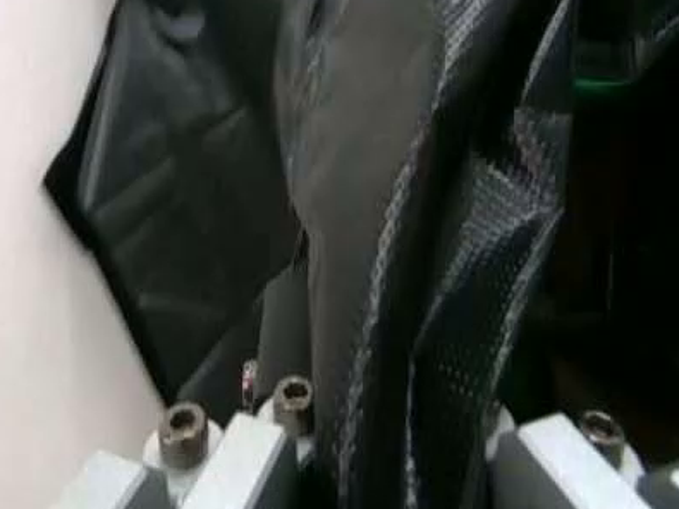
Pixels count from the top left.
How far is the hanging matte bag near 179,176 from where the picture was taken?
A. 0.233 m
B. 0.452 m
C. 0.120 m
B
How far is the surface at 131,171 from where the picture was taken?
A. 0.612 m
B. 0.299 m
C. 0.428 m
C
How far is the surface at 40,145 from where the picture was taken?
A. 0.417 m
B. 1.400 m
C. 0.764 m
A
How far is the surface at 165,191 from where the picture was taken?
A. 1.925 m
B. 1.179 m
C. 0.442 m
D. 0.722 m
C
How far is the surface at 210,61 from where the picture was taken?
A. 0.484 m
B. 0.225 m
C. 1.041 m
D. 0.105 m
A
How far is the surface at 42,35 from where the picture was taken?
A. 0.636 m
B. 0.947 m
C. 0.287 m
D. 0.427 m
D
